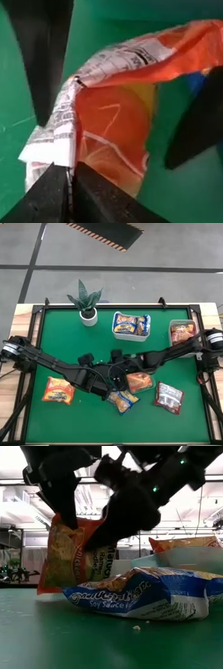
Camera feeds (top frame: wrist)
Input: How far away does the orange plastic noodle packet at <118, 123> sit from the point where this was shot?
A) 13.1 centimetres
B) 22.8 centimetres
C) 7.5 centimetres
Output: A
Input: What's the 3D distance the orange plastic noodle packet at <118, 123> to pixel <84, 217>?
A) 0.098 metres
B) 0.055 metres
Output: B
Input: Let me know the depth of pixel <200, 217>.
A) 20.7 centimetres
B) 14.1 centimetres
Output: A
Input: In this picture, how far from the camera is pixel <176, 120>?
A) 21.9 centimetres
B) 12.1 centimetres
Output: A
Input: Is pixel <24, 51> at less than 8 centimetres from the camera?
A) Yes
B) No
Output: B
